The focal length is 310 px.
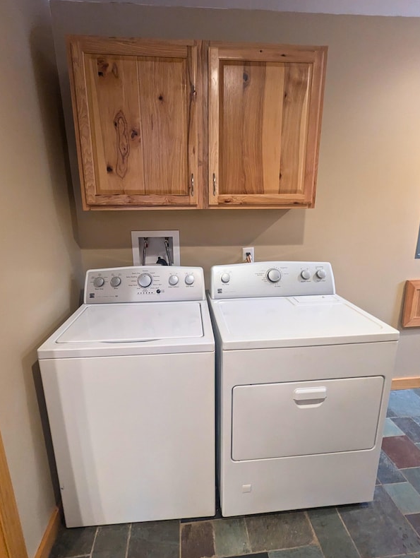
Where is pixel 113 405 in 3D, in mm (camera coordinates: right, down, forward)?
(-370, 484, 1181)

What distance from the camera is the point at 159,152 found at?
54.7 inches

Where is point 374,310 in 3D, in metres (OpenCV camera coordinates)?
(1.11, 0.21, 2.07)

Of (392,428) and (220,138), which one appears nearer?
(220,138)

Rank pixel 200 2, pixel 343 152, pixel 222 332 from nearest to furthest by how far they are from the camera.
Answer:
pixel 222 332, pixel 200 2, pixel 343 152

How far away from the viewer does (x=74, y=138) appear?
5.31 feet

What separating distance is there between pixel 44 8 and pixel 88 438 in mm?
1911

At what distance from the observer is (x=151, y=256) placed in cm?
182

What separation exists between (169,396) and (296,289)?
35.1 inches

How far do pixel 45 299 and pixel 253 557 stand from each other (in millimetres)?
1360

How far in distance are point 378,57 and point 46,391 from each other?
7.53 feet

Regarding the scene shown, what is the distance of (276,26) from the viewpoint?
1.56m

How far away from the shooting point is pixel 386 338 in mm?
1211

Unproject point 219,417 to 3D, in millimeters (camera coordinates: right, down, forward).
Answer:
(42, 583, 1307)

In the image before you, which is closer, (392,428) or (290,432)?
(290,432)

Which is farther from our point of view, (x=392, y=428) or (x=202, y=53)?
(x=392, y=428)

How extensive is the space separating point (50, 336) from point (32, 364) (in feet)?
0.39

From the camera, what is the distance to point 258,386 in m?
1.20

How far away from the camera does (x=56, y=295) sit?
4.76 feet

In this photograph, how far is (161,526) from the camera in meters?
1.36

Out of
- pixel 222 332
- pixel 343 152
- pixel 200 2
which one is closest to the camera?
pixel 222 332

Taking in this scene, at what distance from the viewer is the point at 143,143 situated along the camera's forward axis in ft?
4.50

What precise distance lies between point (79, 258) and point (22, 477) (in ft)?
3.48
